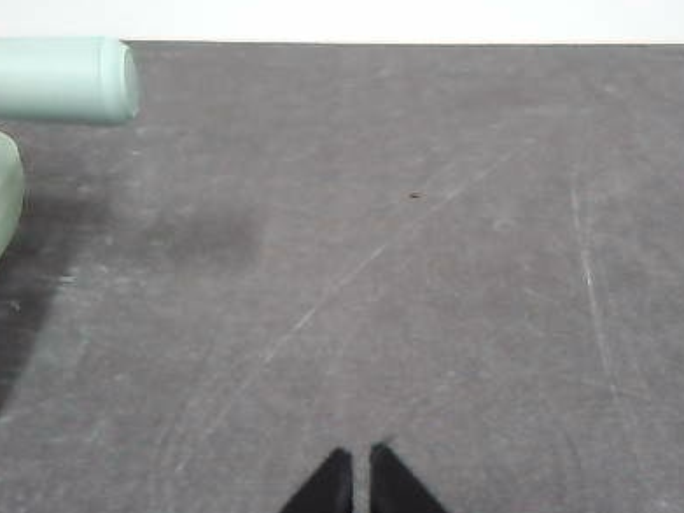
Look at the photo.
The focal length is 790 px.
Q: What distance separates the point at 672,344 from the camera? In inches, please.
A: ~13.5 in.
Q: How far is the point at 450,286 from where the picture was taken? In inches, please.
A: ~14.9 in.
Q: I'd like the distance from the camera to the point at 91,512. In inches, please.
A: ~10.2 in.
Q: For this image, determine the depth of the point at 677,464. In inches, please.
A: ~11.1 in.
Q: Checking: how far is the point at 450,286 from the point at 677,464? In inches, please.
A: ~5.3 in.
